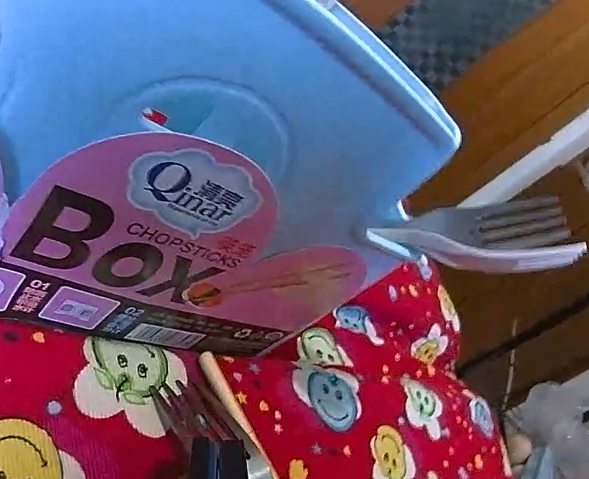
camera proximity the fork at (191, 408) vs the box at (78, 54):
the box
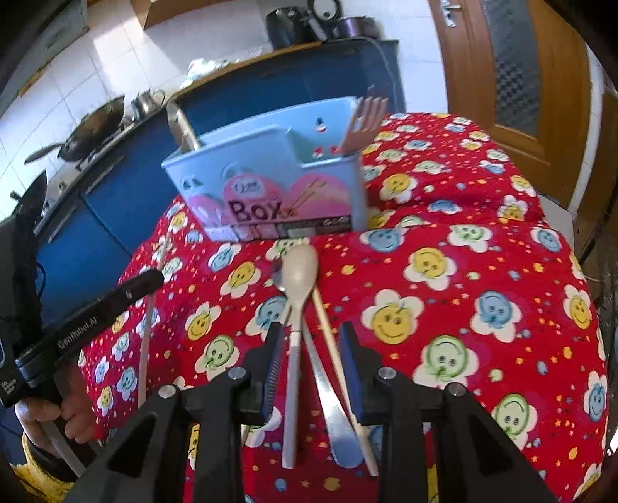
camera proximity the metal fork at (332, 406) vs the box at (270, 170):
the metal fork
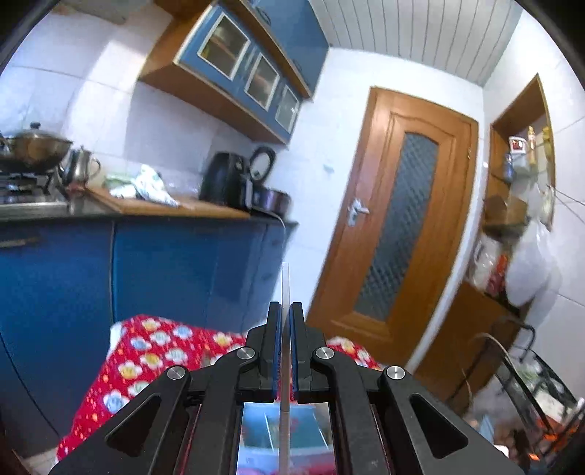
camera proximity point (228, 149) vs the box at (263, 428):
the box at (263, 428)
